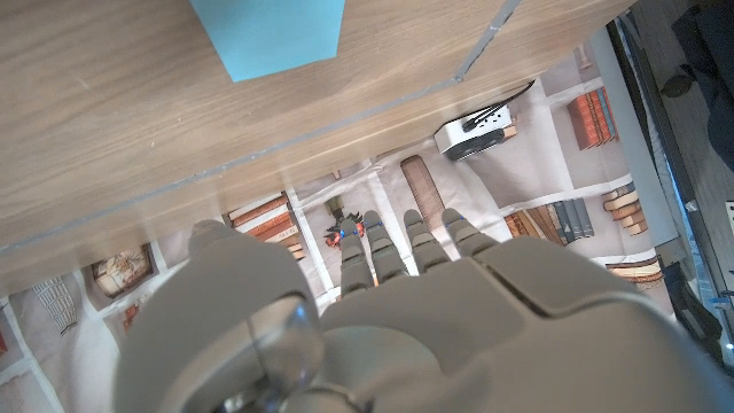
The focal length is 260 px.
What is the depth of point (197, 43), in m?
0.141
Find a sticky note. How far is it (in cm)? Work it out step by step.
Position in the image: (272, 33)
Endpoints: (211, 41), (337, 41)
Size in the image = 337 - 211 = 126 px
Actual size ~ 7.9 cm
Distance from the camera = focal length * actual size / size in the image = 260 * 7.9 / 126 = 16.3 cm
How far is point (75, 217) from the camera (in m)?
0.300
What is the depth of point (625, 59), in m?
1.240
